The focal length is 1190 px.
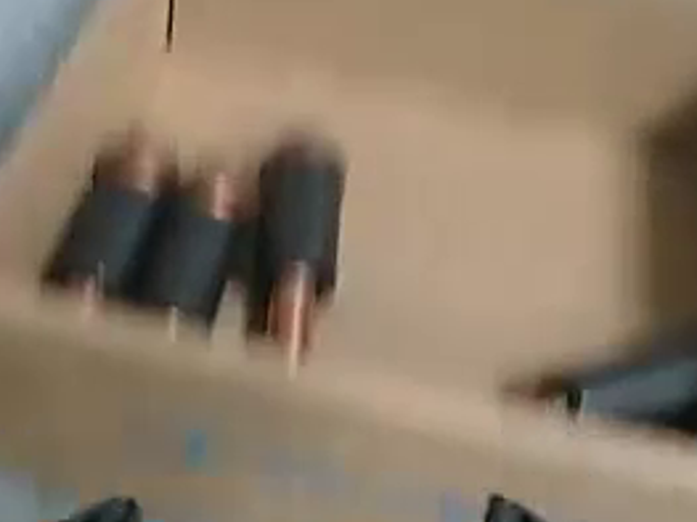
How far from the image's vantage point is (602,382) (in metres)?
0.236

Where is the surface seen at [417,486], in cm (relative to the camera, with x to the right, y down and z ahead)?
(1.1, 3.6, 19.2)

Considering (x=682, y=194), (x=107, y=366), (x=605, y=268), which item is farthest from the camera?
(x=682, y=194)

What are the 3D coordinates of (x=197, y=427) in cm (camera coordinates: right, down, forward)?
(-2.5, 2.7, 19.3)

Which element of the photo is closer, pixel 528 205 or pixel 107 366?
pixel 107 366

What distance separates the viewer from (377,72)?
31.5 centimetres

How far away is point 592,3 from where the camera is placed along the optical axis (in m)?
0.292

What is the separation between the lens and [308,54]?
0.314 metres

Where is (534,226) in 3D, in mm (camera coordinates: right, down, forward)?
(43, -8, 285)

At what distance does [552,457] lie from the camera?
0.593ft

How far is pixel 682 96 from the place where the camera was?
0.305m

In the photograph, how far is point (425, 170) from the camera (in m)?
0.294

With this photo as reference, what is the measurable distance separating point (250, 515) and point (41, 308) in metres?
0.055

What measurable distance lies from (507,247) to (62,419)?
120mm

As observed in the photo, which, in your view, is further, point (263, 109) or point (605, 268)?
point (263, 109)

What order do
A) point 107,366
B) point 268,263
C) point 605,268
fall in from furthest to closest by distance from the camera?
point 605,268 > point 268,263 > point 107,366

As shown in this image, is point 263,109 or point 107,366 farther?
point 263,109

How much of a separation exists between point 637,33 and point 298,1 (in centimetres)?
8.2

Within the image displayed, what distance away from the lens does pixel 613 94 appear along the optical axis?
1.010ft

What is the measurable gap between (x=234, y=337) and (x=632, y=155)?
0.401ft

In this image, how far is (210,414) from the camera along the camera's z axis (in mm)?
189

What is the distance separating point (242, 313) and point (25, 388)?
0.214ft

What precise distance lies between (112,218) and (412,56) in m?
0.101
